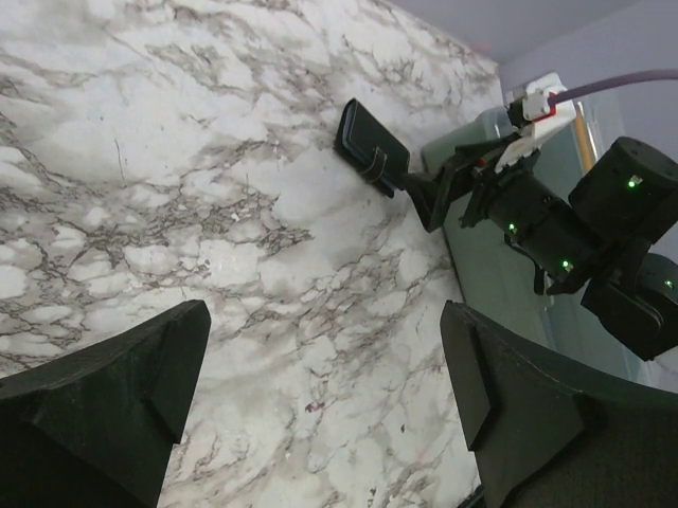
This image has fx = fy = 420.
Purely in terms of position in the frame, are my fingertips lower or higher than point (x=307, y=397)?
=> The fingertips are higher in the frame.
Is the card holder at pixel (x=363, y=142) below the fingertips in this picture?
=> No.
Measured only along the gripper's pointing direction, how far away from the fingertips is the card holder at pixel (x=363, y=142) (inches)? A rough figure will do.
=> It's 13 inches.
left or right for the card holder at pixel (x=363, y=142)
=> I'd say right.
